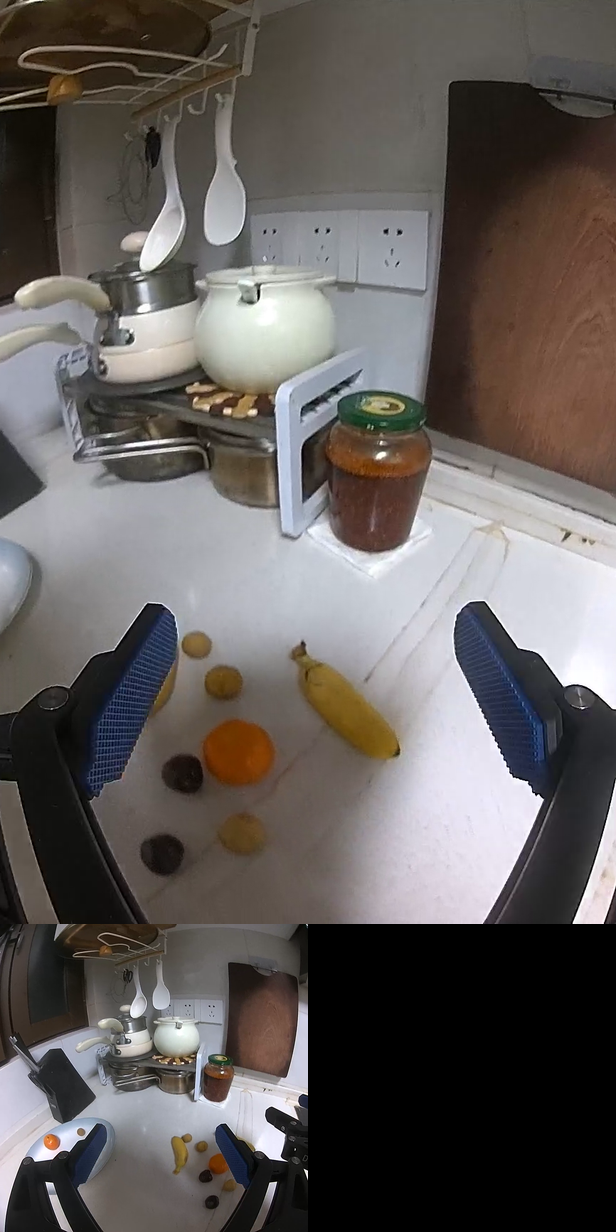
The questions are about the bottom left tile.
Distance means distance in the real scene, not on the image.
Length of the straight line joining point x=127, y=1079 and point x=142, y=1170? Tell me briefly. -> Estimated: 12.3in.
What's the z-distance of the worktop seen at x=143, y=1118 from the camera? Tell me briefly. -> About 16.6in.
distance from camera to point x=127, y=1142? Tell me briefly. -> Estimated at 13.5in.
How far does the camera sit from point x=182, y=1011? Answer in a sentence. -> It's roughly 20.7in from the lens.
If you measured from the camera, would point x=130, y=1167 or point x=154, y=1093 be closer? Answer in a sentence. -> Point x=130, y=1167 is nearer the lens.
If I'm looking through this camera, how far away is point x=208, y=1052? Answer in a sentence. -> Point x=208, y=1052 sits about 21.6in away.
how far is it the worktop seen at x=143, y=1118 to point x=154, y=1093
Tell me briefly. -> Roughly 5.4in in a straight line.
What's the z-distance of point x=127, y=1079 from the camera? Answer in a sentence. -> Its depth is about 19.8in.
